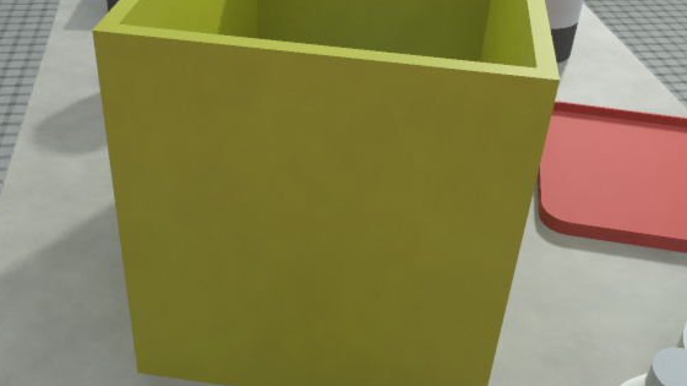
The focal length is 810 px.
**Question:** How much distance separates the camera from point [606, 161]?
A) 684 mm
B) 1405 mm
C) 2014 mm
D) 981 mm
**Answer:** A

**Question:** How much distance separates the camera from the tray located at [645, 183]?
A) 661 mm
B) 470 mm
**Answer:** A

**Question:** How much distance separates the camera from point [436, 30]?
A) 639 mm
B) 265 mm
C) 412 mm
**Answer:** A

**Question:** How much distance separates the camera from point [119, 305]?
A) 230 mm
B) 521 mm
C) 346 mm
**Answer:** B

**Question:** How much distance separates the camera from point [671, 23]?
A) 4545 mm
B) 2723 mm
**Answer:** B

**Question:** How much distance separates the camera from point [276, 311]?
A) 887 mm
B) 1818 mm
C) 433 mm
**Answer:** C

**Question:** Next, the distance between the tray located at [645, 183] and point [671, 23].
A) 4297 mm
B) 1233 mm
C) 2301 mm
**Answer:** C

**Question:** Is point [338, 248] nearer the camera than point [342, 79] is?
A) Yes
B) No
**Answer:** B

